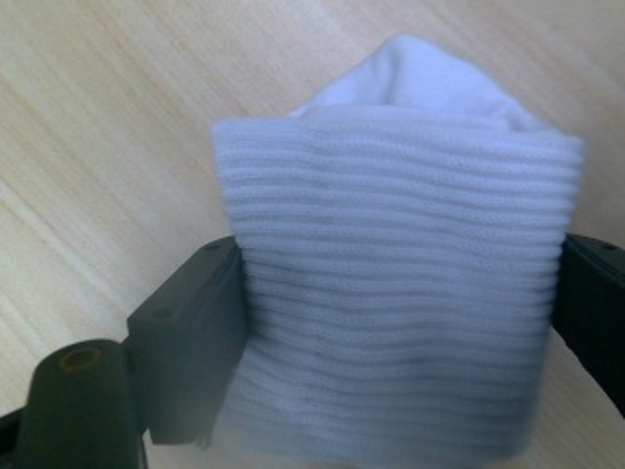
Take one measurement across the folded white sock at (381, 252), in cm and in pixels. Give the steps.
True size ~ 6.6 cm
Edges: (243, 252), (559, 252)
Size in the image = 559 - 243 = 316 px
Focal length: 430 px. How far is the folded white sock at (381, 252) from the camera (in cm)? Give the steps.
Depth = focal length * true size / size in the image = 430 * 6.6 / 316 = 9.0 cm
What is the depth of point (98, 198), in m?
0.12
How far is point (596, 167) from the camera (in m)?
0.12
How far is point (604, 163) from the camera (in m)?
0.12
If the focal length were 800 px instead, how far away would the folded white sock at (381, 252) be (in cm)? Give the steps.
Depth = focal length * true size / size in the image = 800 * 6.6 / 316 = 16.7 cm
